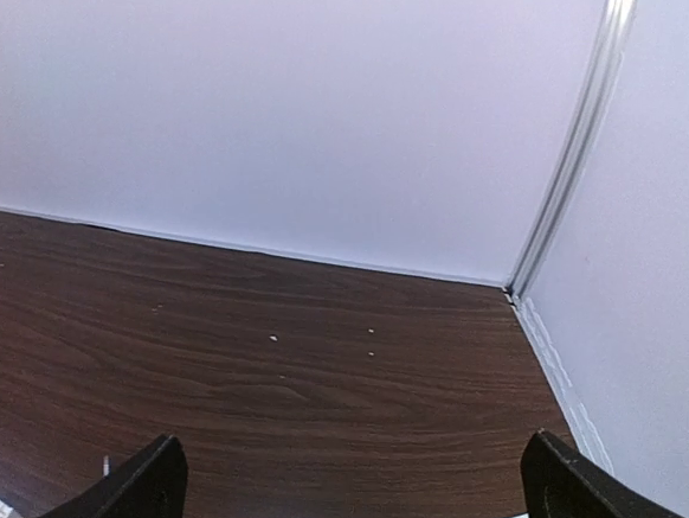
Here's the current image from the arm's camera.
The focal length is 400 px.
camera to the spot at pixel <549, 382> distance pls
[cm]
43.1 cm

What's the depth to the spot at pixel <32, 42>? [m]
0.405 m

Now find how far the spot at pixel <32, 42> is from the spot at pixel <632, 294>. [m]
0.871 m

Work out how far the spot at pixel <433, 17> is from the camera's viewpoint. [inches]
16.9 in

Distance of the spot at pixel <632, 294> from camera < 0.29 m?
No

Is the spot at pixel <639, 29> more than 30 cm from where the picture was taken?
Yes

